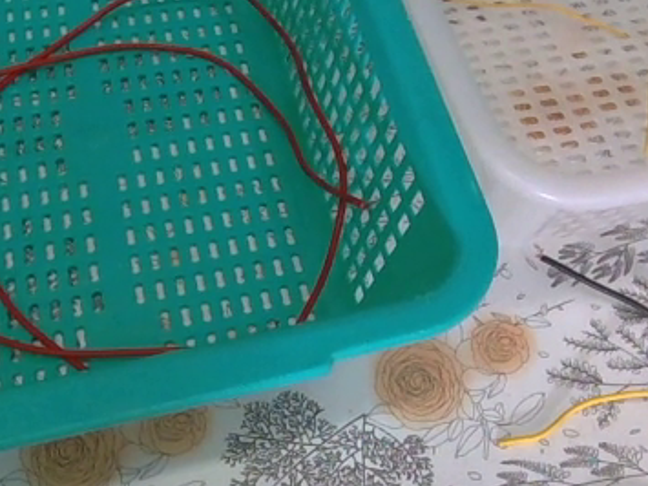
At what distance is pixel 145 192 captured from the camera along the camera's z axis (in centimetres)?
34.6

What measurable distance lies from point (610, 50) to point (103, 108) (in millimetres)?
282

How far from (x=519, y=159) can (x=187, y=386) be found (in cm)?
13.1

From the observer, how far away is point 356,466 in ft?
0.946

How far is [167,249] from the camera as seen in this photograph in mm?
332

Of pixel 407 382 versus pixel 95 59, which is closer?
pixel 407 382

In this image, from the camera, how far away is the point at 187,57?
0.389 metres

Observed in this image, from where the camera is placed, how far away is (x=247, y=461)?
0.288 meters

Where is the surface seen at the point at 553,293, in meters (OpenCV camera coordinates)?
(0.109, 0.024, 0.333)

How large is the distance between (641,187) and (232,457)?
18.7 cm

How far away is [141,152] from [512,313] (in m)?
0.196

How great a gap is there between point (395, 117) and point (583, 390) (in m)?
0.151

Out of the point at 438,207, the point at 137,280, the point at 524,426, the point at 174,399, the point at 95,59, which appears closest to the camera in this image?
the point at 174,399

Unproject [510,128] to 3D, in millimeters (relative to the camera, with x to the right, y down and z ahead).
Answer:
(98, -60, 374)

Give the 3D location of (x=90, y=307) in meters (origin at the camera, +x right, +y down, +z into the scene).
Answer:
(-0.102, 0.029, 0.315)

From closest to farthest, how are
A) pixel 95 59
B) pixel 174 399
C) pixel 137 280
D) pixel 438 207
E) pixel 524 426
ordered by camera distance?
pixel 174 399, pixel 438 207, pixel 524 426, pixel 137 280, pixel 95 59

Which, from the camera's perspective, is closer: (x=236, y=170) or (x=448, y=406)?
(x=448, y=406)

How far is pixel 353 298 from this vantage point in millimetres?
308

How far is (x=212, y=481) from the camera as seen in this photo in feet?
0.929

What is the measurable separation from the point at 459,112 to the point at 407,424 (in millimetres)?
133

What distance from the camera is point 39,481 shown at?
28.0 centimetres

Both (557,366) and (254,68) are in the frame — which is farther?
(254,68)

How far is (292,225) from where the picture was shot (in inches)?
13.41
